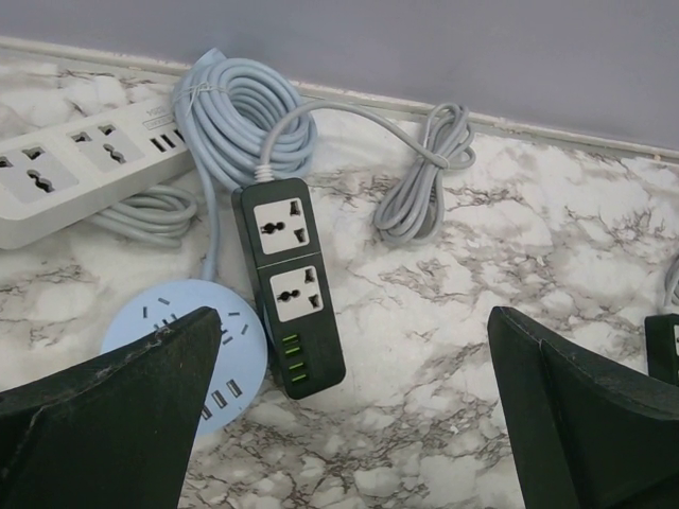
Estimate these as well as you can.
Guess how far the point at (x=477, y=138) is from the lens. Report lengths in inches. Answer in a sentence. The point at (x=477, y=138) sits 19.6 in from the camera.
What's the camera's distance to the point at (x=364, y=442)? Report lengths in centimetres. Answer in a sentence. The distance between the lens and the point at (x=364, y=442) is 37.5 cm.
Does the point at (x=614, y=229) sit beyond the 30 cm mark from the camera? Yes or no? yes
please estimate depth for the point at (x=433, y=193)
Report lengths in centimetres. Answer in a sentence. Looking through the camera, the point at (x=433, y=193) is about 43.1 cm away.
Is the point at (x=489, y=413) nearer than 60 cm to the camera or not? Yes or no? yes
